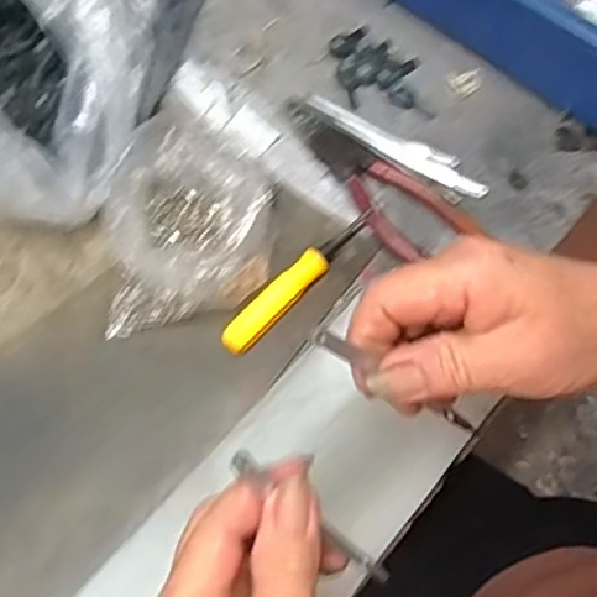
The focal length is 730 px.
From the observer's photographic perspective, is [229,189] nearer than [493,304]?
No

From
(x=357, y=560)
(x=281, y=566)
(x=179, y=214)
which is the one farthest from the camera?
(x=179, y=214)

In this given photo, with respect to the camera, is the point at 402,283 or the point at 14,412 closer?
the point at 402,283

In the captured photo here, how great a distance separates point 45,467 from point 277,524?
165 mm

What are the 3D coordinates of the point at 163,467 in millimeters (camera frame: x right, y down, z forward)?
(-67, 84, 360)

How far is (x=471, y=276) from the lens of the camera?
0.250 metres

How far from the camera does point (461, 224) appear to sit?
16.56 inches

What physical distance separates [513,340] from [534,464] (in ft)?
2.705

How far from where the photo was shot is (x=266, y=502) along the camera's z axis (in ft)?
0.828

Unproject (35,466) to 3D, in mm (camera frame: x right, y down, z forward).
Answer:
(-131, 84, 360)

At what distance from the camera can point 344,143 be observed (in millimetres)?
450

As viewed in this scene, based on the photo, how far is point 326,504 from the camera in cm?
34.6

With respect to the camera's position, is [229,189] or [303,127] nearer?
[229,189]

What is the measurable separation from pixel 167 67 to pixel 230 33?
65 mm

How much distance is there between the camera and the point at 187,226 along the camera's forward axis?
1.360ft

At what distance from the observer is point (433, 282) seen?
25.4cm

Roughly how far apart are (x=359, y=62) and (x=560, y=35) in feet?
0.412

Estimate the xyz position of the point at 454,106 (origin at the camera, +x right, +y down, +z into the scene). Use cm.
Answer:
(10.0, -12.3, 46.5)

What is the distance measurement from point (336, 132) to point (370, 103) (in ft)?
0.112

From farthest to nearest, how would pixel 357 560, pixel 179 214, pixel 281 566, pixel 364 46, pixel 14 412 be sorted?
1. pixel 364 46
2. pixel 179 214
3. pixel 14 412
4. pixel 357 560
5. pixel 281 566

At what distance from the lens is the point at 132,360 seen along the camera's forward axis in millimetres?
384

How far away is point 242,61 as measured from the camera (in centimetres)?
47.7

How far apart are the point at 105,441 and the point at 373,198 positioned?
0.677 feet
